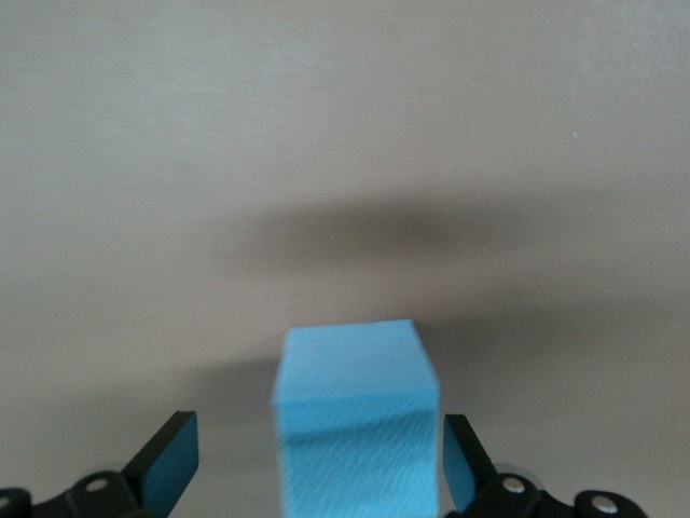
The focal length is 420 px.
1. What's the depth to the blue block at pixel <356, 422> in centimeters? A rough figure will do.
The camera is 14 centimeters from the blue block at pixel <356, 422>.
2. From this vantage point, how far off is the spot at <236, 273> in centimeters? A rough figure will do.
Its depth is about 19 centimeters.
3. What depth does the camera see the spot at <575, 134> at in centimeters? A rough figure will do.
Approximately 18 centimeters.
4. I need the actual distance from the blue block at pixel <356, 422> to the spot at <236, 273>, not the on-screen one. (Unit: centimeters) A rough figure will do.
approx 9 centimeters
5. Has the spot at <65, 385> got more than 50 centimeters of space between it and the camera?
No.
6. What distance is the spot at <518, 80> from the camera at in centimeters? A rough figure will do.
That's 17 centimeters.
